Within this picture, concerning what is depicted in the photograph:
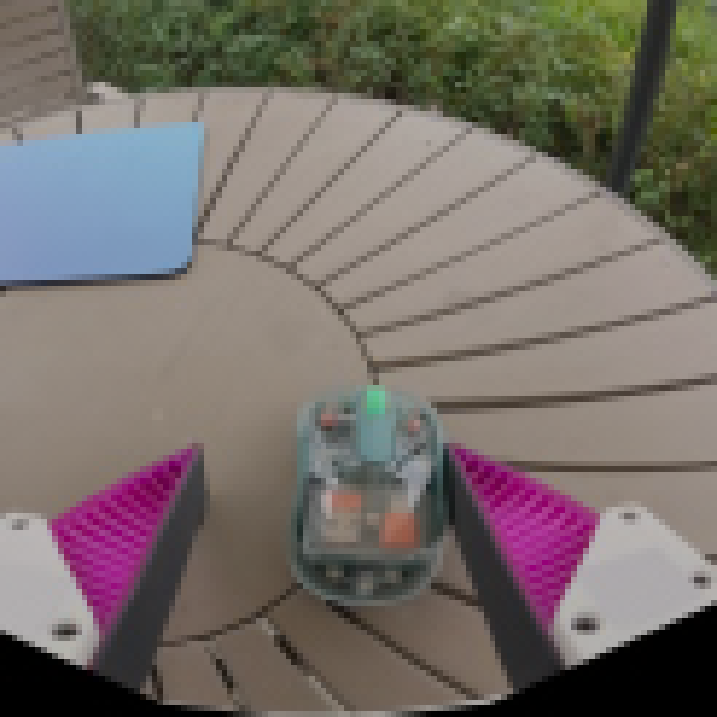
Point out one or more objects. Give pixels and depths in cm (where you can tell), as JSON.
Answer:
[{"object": "round wooden slatted table", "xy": [259, 311], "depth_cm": 27.6}, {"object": "green hedge", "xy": [550, 49], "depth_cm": 121.1}, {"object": "small see-through mouse", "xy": [370, 486]}, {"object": "blue mouse mat", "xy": [43, 206], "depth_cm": 31.5}]

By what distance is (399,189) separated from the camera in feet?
1.21

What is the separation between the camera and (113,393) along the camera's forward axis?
23.0cm

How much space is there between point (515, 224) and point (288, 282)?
0.17 meters

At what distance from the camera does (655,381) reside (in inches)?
10.26

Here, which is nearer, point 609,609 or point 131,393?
point 609,609

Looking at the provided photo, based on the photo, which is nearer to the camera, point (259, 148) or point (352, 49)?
point (259, 148)

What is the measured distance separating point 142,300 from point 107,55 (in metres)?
2.47

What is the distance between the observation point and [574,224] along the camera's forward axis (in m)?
0.36

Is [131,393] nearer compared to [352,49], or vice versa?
[131,393]

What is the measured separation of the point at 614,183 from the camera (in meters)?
0.76

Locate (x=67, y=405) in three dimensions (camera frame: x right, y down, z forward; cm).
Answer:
(-14.1, 2.9, 22.2)

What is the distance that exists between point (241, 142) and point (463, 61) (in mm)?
1290

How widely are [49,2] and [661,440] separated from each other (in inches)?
44.59

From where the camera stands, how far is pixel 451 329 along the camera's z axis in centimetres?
27.8

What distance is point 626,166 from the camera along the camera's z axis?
72.9cm

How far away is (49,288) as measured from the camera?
26.9cm

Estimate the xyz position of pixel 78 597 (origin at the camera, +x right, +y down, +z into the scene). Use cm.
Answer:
(-5.1, 4.8, 7.8)
